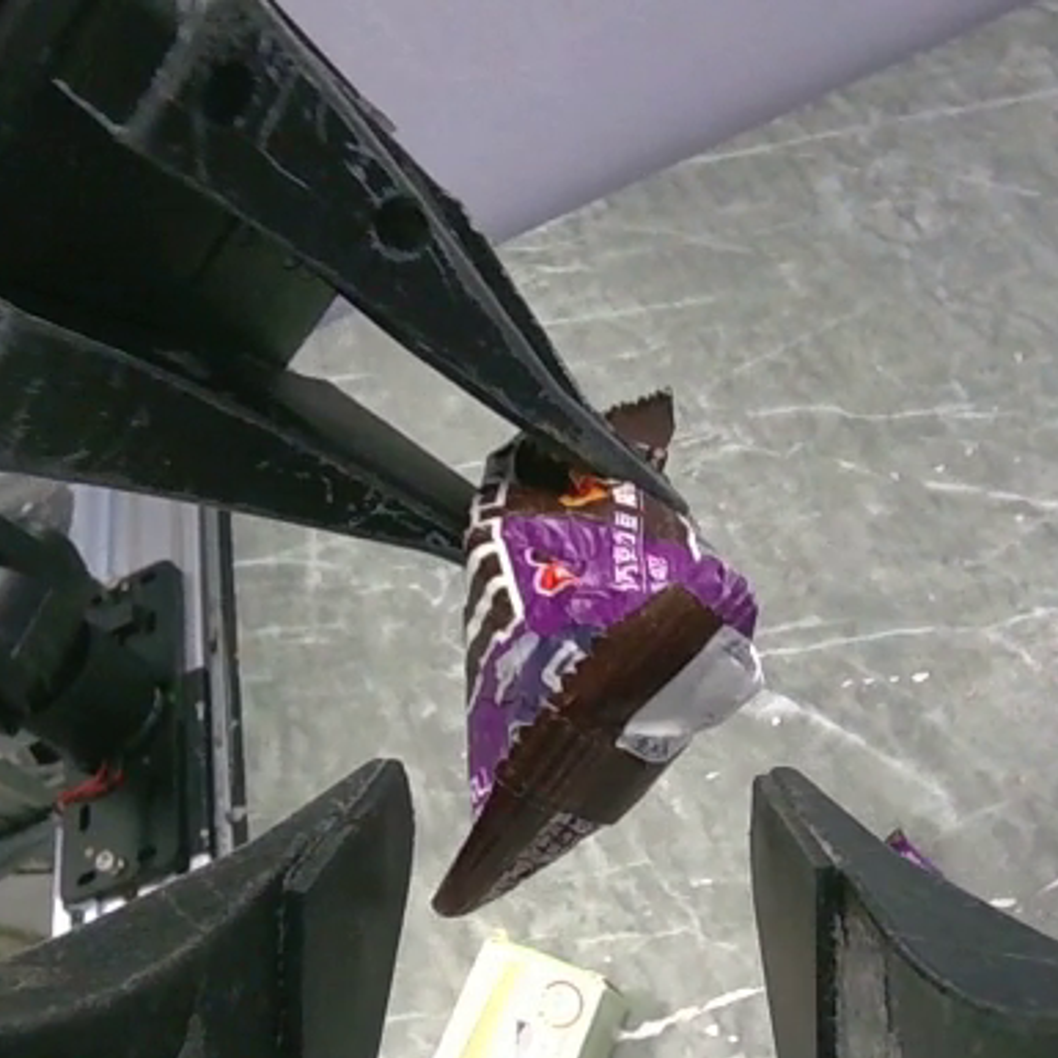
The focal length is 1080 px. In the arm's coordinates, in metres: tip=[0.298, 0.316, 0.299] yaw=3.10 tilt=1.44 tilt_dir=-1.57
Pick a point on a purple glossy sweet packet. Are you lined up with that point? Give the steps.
Purple glossy sweet packet: pixel (611, 630)
Where the gripper would land if lowered vertically: (600, 773)
Offset right in the picture ≈ 0.008 m
Offset up in the picture ≈ 0.011 m
Picture right, in the arm's axes = (cos(yaw), sin(yaw)) = (cos(3.10), sin(3.10)) = (-0.999, 0.042)
Picture up, in the arm's axes = (-sin(yaw), cos(yaw)) = (-0.042, -0.999)
Move = offset right * picture right + offset up * picture up = 0.008 * (-0.999, 0.042) + 0.011 * (-0.042, -0.999) = (-0.008, -0.011) m
Goal = tip + move = (0.298, 0.316) + (-0.008, -0.011) = (0.290, 0.305) m
Length of the move = sqrt((-0.008)^2 + (-0.011)^2) = 0.014 m
Lined up (within 0.02 m)? 0.014 < 0.02, so yes
